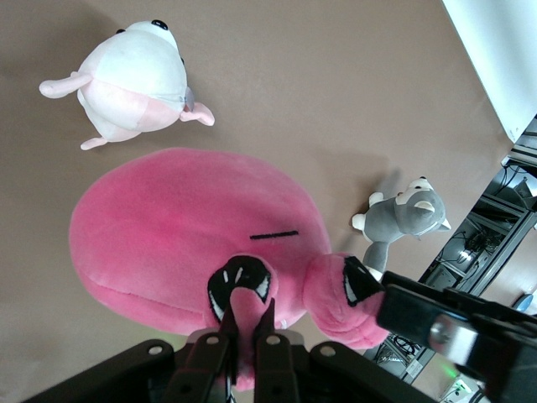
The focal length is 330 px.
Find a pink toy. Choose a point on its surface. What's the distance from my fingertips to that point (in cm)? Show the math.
Where the fingertips would meet: at (250, 328), depth ≈ 16.4 cm
Pink toy: at (185, 232), depth ≈ 18.6 cm
Ahead = object depth - fingertip depth = 18.6 - 16.4 = 2.2 cm
Right of the fingertips ≈ -3.8 cm
Down from the fingertips ≈ -4.6 cm
Straight-line distance = sqrt(ahead^2 + right^2 + down^2) = sqrt(2.2^2 + (-3.8)^2 + (-4.6)^2) = 6.4 cm
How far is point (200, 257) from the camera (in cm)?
18.3
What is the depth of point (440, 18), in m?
0.675
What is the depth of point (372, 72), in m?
0.646
